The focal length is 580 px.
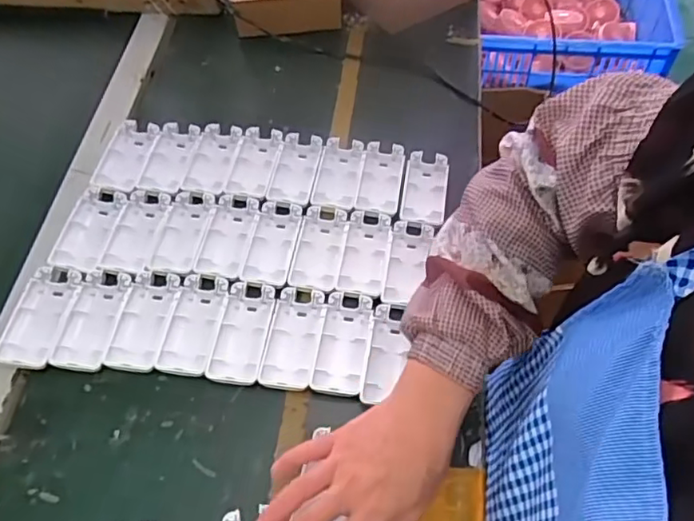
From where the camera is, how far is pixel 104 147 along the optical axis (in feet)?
2.18

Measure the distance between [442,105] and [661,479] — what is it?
52.8cm

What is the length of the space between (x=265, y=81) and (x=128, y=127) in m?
0.17

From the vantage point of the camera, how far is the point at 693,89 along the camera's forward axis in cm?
28.4

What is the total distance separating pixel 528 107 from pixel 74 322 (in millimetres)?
662

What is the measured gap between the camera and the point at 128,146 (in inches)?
25.42

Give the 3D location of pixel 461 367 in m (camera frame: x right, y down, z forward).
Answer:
(0.081, 0.074, 0.398)

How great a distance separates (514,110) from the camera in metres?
0.85

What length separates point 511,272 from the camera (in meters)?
0.40

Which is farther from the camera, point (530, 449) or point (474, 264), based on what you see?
point (474, 264)

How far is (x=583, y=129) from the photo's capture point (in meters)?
0.36

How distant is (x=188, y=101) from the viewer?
2.365 feet

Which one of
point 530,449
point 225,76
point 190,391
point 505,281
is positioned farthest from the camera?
point 225,76

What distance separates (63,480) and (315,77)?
1.647ft

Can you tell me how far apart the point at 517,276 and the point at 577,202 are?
6.6 centimetres

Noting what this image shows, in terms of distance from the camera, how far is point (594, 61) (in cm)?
124.8

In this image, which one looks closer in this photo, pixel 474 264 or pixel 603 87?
pixel 603 87

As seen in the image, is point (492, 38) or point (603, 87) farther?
point (492, 38)

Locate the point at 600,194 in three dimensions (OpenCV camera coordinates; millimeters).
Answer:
(160, -42, 350)

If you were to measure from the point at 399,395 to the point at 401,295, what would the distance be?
14.6 centimetres

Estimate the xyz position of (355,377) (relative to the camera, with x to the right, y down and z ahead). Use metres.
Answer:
(0.009, 0.101, 0.506)

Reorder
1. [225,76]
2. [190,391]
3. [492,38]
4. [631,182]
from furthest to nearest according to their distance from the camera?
[492,38], [225,76], [190,391], [631,182]

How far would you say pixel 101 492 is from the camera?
476 millimetres
